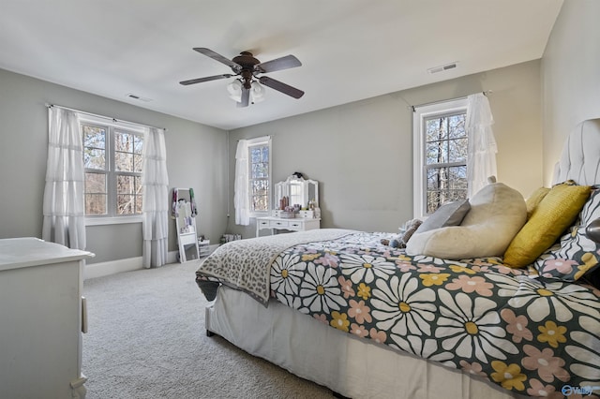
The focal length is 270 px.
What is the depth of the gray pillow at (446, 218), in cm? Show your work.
Endpoints: (415, 232), (468, 199)
Real span ≈ 37.7 cm
Apparent span = sqrt((468 - 415)^2 + (232 - 199)^2) = 62 px
Distance = focal length * real span / apparent span = 270 * 37.7 / 62 = 164.2 cm
